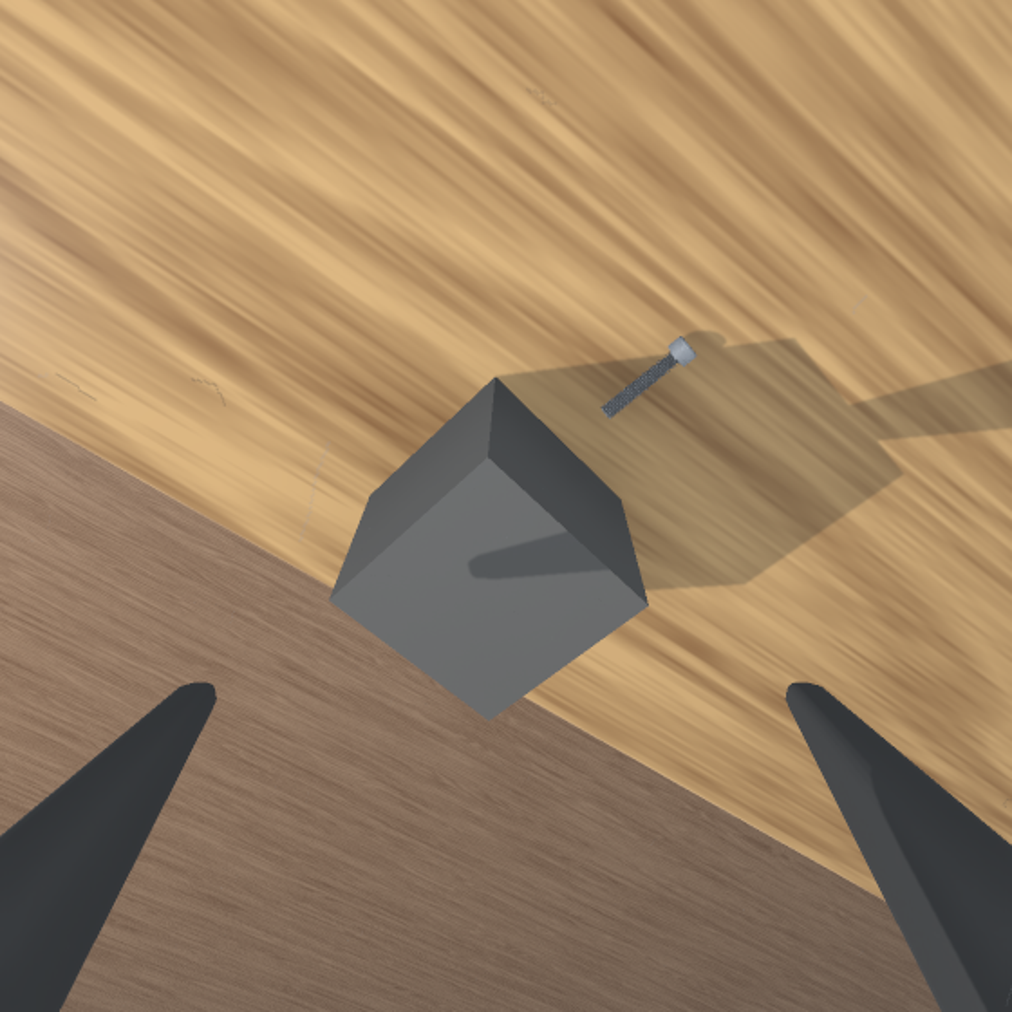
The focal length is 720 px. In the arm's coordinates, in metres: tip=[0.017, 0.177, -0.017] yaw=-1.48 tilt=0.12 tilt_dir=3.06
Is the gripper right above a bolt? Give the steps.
Bolt: pixel (651, 376)
Spot straight below the gripper: (504, 592)
Gap right in the image ≈ 0.033 m
Gap up in the image ≈ 0.032 m
Image right, in the arm's axes = (cos(yaw), sin(yaw)) = (cos(-1.48), sin(-1.48)) = (0.091, -0.996)
Image up, in the arm's axes = (-sin(yaw), cos(yaw)) = (0.996, 0.091)
Move = gap right · image right + gap up · image up = 0.033 · (0.091, -0.996) + 0.032 · (0.996, 0.091) = (0.035, -0.030) m
Target = tip + move = (0.017, 0.177) + (0.035, -0.030) = (0.052, 0.147) m
Length of the move = √(0.035² + (-0.030)²) = 0.046 m
Lined up (within 0.02 m)? 0.046 ≥ 0.02, so no
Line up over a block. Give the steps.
Block: pixel (492, 555)
Spot straight below the gripper: (504, 592)
Gap right in the image ≈ -0.002 m
Gap up in the image ≈ 0.009 m
Image right, in the arm's axes = (cos(yaw), sin(yaw)) = (cos(-1.48), sin(-1.48)) = (0.091, -0.996)
Image up, in the arm's axes = (-sin(yaw), cos(yaw)) = (0.996, 0.091)
Move = gap right · image right + gap up · image up = -0.002 · (0.091, -0.996) + 0.009 · (0.996, 0.091) = (0.009, 0.003) m
Target = tip + move = (0.017, 0.177) + (0.009, 0.003) = (0.026, 0.180) m
Length of the move = √(0.009² + 0.003²) = 0.009 m
Lined up to begin with (within 0.02 m)? 0.009 < 0.02, so yes
